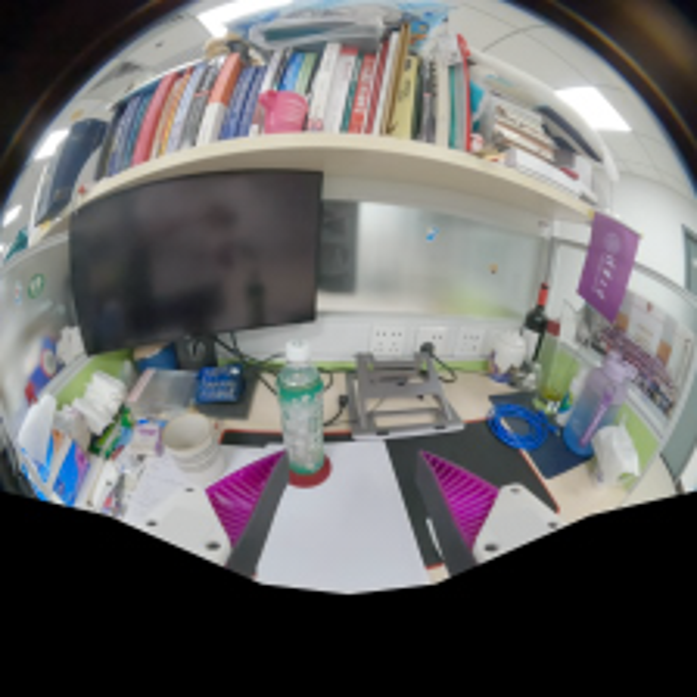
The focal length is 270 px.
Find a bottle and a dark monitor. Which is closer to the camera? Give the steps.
Bottle: at (300, 387), depth ≈ 31.8 cm
Dark monitor: at (200, 256), depth ≈ 43.0 cm
Depths: 31.8 < 43.0
Closer: bottle
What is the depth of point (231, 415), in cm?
50.7
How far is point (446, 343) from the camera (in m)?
0.683
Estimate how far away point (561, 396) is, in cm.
51.3
